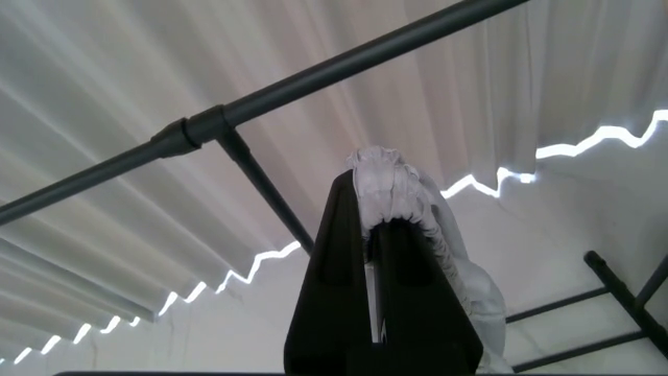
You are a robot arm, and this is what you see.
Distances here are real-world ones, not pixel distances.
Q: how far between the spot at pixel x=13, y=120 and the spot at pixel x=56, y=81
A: about 0.189 meters
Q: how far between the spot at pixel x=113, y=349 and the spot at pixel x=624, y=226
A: about 2.256 meters
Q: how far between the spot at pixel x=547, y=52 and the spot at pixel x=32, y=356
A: about 2.750 meters
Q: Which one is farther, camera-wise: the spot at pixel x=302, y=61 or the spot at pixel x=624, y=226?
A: the spot at pixel x=624, y=226
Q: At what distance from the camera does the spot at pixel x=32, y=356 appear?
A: about 1.782 meters
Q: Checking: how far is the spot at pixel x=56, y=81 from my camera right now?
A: about 0.904 meters
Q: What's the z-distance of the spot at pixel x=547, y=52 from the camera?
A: about 1.085 meters
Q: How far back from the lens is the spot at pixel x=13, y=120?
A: about 0.944 meters
